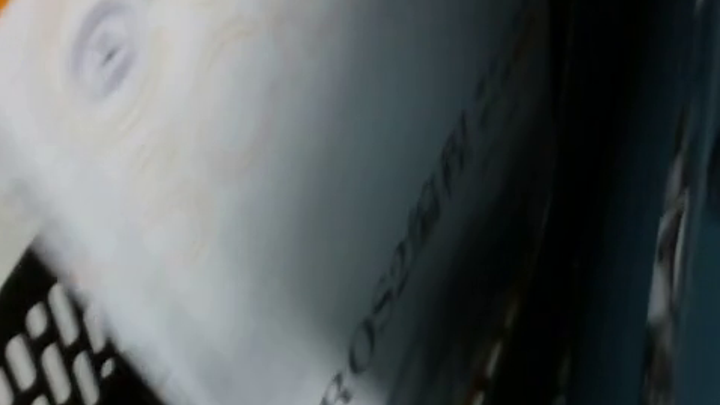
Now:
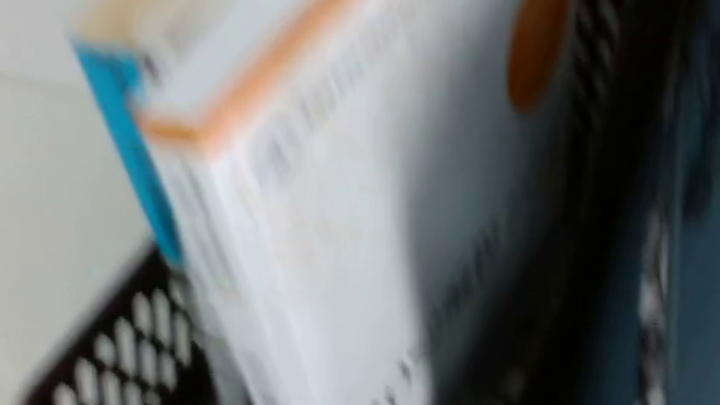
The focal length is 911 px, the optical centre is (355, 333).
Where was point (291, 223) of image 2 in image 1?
[152, 175]
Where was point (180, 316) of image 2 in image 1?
hidden
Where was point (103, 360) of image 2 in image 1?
[38, 336]
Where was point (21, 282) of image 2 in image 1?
out of view
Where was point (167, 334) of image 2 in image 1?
hidden
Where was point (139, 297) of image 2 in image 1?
hidden
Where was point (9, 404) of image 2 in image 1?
out of view
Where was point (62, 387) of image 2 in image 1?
out of view
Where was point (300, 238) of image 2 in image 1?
[173, 194]
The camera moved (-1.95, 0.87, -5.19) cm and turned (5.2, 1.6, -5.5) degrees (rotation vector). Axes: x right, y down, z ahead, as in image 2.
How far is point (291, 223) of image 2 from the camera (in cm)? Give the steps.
In image 1: (152, 175)
Lens distortion: small
With the camera's turn undone = (152, 175) rotated by (-5.2, -1.6, 5.5) degrees = (140, 238)
Disparity in x = 140 − 291 = -151 px
Pixels from centre = 140 − 355 = -215 px
Depth = (focal length × move right − pixels from centre × move ahead) / disparity = (911 × (-1.95) − (-215) × (-5.19)) / (-151) = (-1776.45 − 1115.85) / (-151) = -2892.3 / (-151) = 19.2 cm
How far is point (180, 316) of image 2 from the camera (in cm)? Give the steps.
In image 1: hidden, so can't triangulate
Depth ≈ 42.0 cm
